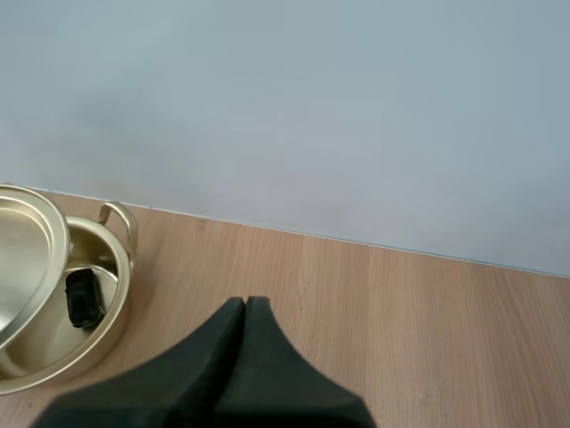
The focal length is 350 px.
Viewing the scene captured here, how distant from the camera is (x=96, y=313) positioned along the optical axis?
1.149 ft

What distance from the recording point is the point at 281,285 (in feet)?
1.31

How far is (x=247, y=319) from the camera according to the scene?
0.336 ft

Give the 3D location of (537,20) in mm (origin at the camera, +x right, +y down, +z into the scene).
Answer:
(152, -120, 209)

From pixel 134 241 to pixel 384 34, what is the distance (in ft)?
0.92

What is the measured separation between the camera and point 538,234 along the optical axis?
1.215 ft

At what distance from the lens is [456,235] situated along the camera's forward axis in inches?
15.57

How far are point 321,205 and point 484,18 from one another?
22.6 centimetres

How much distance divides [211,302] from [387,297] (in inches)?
7.90

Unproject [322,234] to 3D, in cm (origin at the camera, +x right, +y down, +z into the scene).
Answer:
(4.5, 2.2, 43.8)

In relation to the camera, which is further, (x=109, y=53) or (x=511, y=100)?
(x=109, y=53)

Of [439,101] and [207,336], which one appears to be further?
[439,101]

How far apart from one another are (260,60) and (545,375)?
41.5 centimetres

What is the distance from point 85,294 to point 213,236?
15.2cm

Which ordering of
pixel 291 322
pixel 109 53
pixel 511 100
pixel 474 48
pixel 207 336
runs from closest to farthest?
pixel 207 336 → pixel 474 48 → pixel 511 100 → pixel 109 53 → pixel 291 322

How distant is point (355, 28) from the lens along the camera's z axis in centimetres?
22.9

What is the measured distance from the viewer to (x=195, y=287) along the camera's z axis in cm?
39.3

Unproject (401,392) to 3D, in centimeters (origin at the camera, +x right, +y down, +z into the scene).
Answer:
(11.3, 17.3, 33.8)

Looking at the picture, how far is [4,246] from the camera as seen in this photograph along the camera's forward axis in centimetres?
26.2

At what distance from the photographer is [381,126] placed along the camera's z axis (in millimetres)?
290

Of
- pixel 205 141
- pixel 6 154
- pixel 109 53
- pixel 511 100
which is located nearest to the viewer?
pixel 511 100

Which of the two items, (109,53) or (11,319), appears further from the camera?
(109,53)
